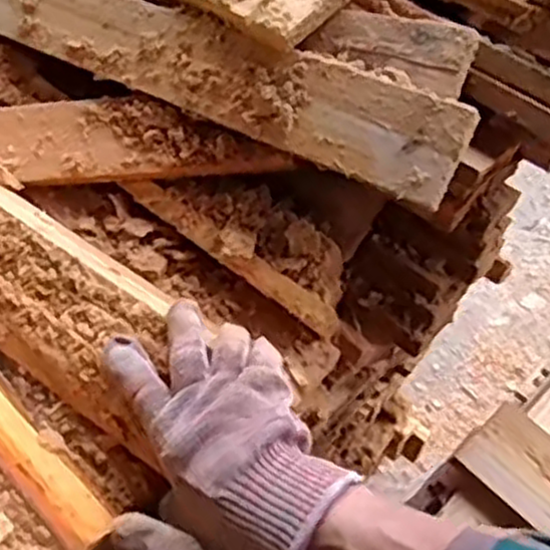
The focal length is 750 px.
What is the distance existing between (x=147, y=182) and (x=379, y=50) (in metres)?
0.215

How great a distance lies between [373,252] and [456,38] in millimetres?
187

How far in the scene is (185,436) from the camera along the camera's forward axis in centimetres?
44.4

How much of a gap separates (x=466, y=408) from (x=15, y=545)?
6.008 ft

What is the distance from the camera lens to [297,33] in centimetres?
55.5

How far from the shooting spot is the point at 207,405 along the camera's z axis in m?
0.457

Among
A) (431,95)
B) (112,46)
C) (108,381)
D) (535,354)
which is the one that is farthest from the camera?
(535,354)

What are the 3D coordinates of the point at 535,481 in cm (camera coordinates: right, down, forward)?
(20.3, 16.0, 64.8)

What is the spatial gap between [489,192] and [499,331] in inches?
66.83

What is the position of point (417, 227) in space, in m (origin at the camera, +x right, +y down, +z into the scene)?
(0.117, -0.041, 0.646)

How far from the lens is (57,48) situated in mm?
638

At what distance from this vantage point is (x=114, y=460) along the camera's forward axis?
500 millimetres

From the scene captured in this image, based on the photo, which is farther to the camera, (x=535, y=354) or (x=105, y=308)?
(x=535, y=354)

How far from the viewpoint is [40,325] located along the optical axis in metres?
0.514

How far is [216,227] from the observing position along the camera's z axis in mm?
605

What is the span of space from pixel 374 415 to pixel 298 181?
42.42 inches

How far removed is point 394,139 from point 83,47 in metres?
0.285

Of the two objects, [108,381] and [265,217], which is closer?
[108,381]

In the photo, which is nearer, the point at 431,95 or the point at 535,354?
the point at 431,95

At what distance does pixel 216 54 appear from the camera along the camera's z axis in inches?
22.95

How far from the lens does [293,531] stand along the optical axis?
0.413 metres

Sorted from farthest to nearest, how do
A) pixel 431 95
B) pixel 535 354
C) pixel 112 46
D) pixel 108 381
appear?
1. pixel 535 354
2. pixel 112 46
3. pixel 431 95
4. pixel 108 381

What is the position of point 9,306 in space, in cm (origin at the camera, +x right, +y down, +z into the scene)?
(-18.7, 2.3, 52.0)
